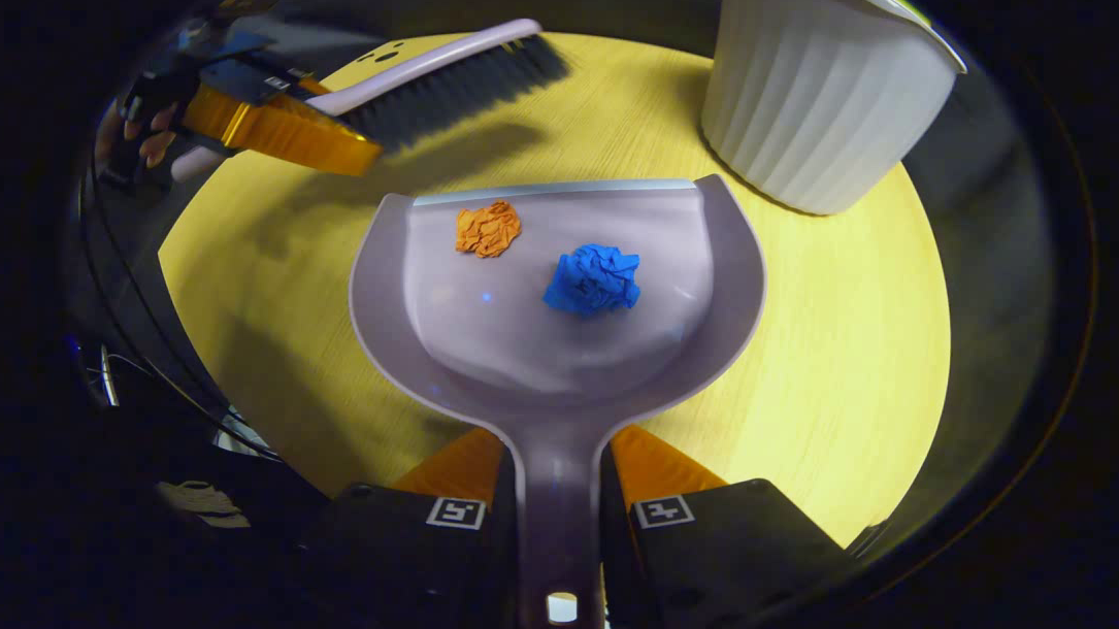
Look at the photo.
How wide is the orange paper wad at pixel (488, 228) where the fingers would close on it?
About 4.0 centimeters, judging by the image.

Let me know the depth of the yellow table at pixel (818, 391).
Looks like 13.8 centimeters.

How far is the dustpan at pixel (494, 342) located from the orange paper wad at pixel (488, 228)?
It comes to 7.5 centimeters.

Would you mind estimating how wide the blue paper wad at pixel (593, 279) is?
About 4.7 centimeters across.

